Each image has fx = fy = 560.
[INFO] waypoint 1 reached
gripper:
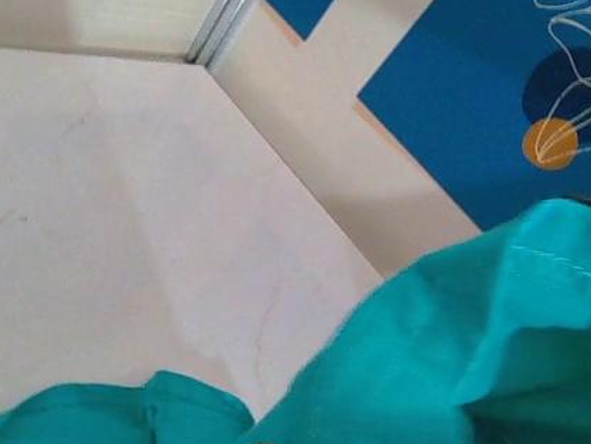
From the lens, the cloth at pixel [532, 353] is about 10.5 centimetres away.
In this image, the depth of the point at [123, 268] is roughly 49.4 centimetres.
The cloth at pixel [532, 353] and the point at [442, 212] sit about 65.1 centimetres from each other.
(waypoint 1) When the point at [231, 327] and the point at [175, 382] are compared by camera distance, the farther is the point at [231, 327].
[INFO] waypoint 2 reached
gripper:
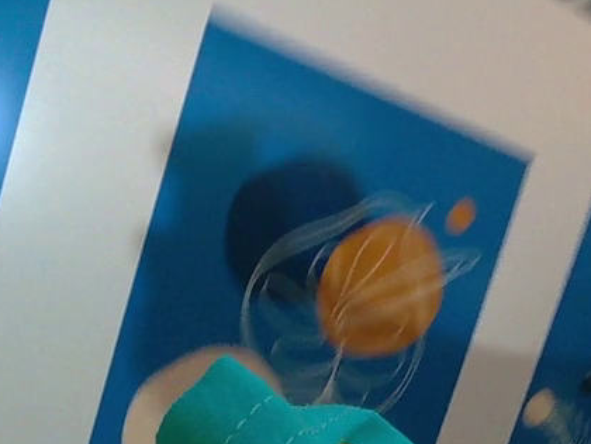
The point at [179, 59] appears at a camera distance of 50.3 centimetres.
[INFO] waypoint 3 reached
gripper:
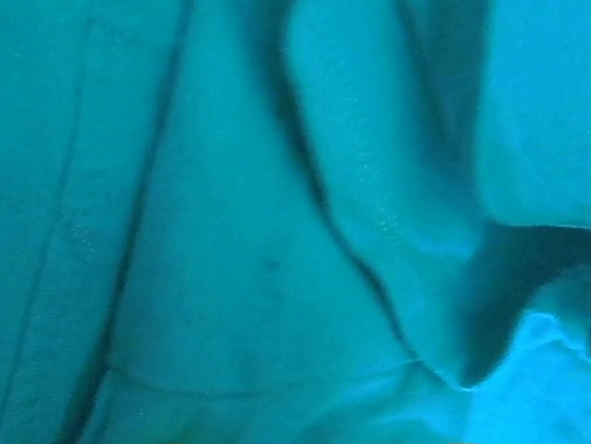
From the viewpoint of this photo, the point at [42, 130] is 8.4 centimetres away.
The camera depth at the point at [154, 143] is 9.4 centimetres.
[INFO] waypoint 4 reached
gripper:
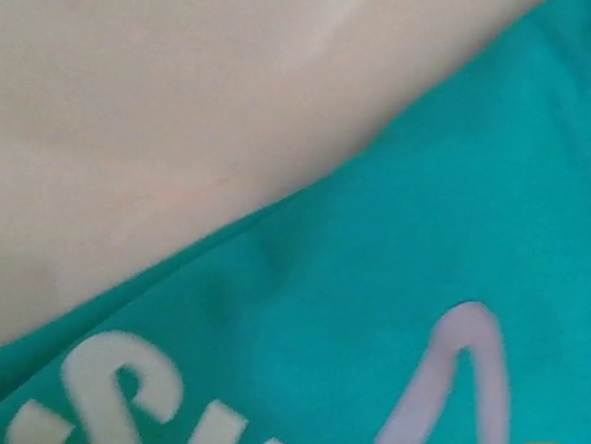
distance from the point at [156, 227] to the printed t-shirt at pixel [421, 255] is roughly 7.1 centimetres
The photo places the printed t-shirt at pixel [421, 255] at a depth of 15.2 centimetres.
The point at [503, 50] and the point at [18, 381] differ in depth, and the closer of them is the point at [18, 381].
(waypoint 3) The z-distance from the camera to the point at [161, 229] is 9.2 centimetres.
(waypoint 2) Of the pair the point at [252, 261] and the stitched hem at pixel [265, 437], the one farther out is the point at [252, 261].
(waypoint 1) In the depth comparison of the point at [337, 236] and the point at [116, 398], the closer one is the point at [116, 398].
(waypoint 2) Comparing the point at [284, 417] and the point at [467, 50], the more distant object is the point at [467, 50].
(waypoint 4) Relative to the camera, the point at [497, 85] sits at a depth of 17.6 centimetres.
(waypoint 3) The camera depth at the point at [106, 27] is 8.9 centimetres.
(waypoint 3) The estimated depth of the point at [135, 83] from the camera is 9.2 centimetres.
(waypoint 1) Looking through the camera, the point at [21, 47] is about 65.2 centimetres away.
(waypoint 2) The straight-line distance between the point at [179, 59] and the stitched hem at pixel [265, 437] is 47.3 centimetres.
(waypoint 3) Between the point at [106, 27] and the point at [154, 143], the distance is 1.9 centimetres.
